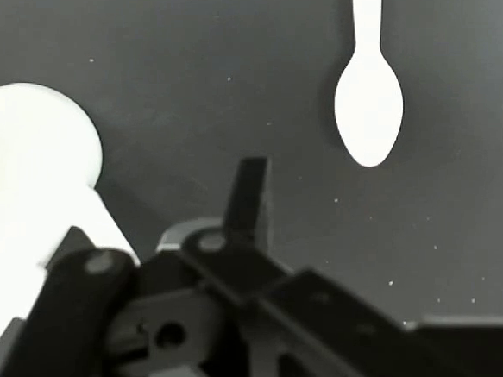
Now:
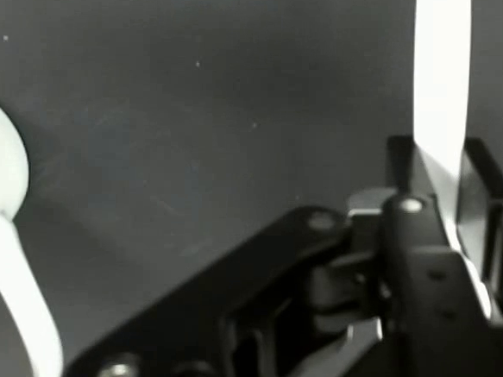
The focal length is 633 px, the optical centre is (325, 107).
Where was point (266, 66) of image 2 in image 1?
[277, 79]
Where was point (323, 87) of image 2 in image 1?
[319, 94]
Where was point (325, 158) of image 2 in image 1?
[321, 146]
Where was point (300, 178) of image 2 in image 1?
[302, 161]
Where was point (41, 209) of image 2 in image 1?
[111, 185]
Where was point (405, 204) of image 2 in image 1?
on the gripper
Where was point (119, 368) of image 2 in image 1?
on the gripper
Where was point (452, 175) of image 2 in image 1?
moved
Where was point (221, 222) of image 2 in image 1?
hidden
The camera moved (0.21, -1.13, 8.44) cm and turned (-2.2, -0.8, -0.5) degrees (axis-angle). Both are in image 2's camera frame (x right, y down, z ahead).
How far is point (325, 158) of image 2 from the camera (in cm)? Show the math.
In image 1: (321, 146)
Lens distortion: small
Corrected for the turn = (321, 146) rotated by (2.2, 0.8, 0.5) degrees = (330, 122)
Disparity in y = 122 - 158 = -36 px
Pixels from centre = 122 - 107 = 15 px
Depth = (focal length · move down - pixels from centre · move ahead) / disparity = (633 · (-1.13) - 15 · 8.44) / (-36) = (-715.29 - 126.6) / (-36) = -841.89 / (-36) = 23.4 cm
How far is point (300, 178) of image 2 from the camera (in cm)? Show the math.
In image 1: (302, 161)
Lens distortion: small
Corrected for the turn = (302, 161) rotated by (2.2, 0.8, 0.5) degrees = (311, 136)
Disparity in y = 136 - 178 = -42 px
Pixels from centre = 136 - 107 = 29 px
Depth = (focal length · move down - pixels from centre · move ahead) / disparity = (633 · (-1.13) - 29 · 8.44) / (-42) = (-715.29 - 244.76) / (-42) = -960.05 / (-42) = 22.9 cm
